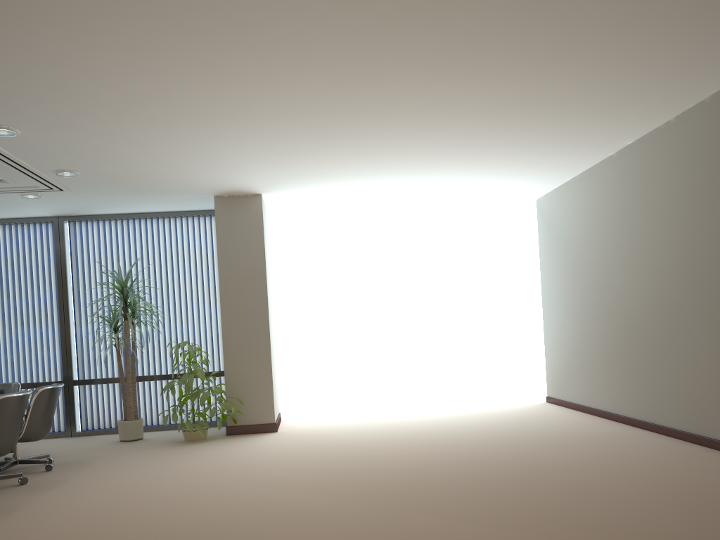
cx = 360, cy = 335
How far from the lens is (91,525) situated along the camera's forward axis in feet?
13.9

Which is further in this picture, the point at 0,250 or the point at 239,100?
the point at 0,250

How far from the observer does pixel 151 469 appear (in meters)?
6.02

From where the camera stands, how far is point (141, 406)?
872 centimetres

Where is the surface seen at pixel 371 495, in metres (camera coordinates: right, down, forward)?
(0.09, 1.18, 4.58)

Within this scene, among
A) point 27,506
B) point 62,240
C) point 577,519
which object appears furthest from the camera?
point 62,240

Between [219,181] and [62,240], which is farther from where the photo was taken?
[62,240]

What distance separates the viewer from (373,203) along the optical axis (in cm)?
888

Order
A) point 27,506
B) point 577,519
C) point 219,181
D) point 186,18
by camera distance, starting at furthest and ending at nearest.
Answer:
point 219,181 → point 27,506 → point 577,519 → point 186,18

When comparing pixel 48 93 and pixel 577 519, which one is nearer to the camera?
pixel 577 519

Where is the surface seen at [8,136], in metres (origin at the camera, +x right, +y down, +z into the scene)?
(-2.95, -1.67, 5.20)

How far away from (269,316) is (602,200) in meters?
4.30

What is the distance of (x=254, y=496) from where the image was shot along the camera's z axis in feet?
15.6

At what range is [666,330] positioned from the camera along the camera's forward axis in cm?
611

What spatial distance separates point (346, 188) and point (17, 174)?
3668 mm

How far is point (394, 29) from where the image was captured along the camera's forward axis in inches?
149

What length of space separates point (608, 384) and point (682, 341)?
5.25 feet

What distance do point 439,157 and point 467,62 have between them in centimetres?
237

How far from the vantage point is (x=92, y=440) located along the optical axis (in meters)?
8.12

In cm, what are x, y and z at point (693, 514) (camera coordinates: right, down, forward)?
(200, 107, 372)

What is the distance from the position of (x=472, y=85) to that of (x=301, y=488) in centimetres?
340

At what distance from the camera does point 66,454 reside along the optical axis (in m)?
7.15

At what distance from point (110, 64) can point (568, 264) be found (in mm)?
6193
